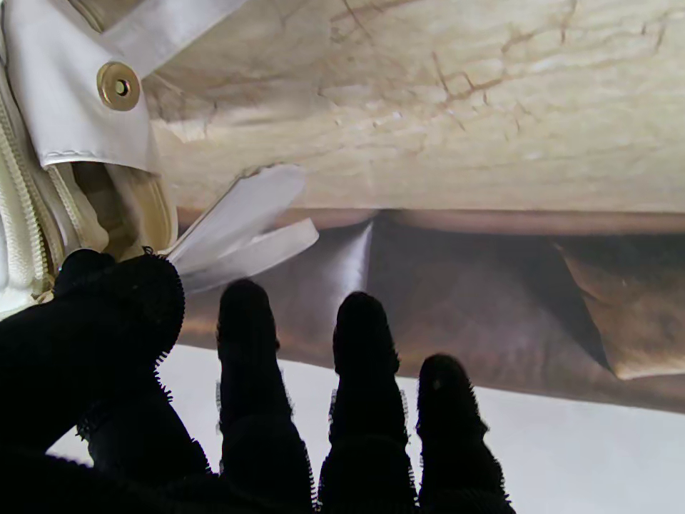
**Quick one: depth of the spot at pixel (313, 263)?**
54.6 centimetres

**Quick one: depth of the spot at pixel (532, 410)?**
46.0 centimetres

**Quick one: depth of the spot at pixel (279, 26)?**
17.7 centimetres

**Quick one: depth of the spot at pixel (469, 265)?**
50.7 centimetres

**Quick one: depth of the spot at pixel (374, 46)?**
19.2 centimetres

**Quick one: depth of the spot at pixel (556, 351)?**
46.9 centimetres

